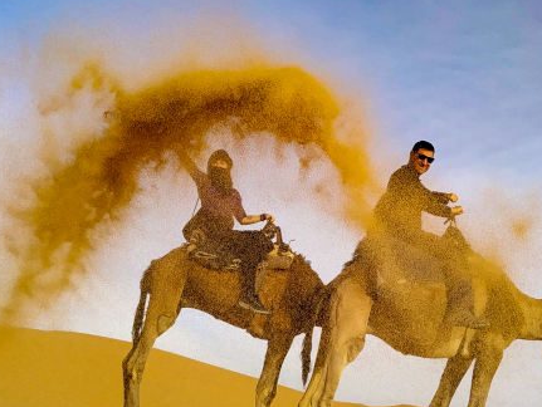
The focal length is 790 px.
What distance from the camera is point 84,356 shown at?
1219 inches

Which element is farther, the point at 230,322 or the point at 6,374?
the point at 6,374

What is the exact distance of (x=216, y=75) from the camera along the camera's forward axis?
1197cm

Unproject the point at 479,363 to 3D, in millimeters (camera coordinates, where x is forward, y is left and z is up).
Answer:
(11297, -3016, -2316)

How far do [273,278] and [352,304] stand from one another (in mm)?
1540

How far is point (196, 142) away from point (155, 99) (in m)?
0.89

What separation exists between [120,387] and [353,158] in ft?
62.4

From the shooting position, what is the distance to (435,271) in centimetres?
1078

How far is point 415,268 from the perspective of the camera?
10685mm

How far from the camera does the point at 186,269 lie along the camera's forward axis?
1184 cm

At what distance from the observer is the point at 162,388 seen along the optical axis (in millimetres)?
29397

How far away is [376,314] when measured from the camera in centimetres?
1084

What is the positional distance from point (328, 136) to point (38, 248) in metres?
4.69

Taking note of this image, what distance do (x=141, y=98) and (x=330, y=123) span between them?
286 centimetres

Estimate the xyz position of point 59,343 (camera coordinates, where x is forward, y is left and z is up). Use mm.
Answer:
(32213, 8522, -5669)

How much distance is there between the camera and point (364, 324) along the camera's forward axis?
10.7 meters

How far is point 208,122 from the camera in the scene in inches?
474

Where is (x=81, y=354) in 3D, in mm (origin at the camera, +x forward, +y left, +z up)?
(30994, 7379, -5901)

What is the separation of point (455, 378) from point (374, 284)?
2.37 m

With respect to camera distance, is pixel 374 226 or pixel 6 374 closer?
pixel 374 226

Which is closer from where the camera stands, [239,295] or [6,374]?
[239,295]
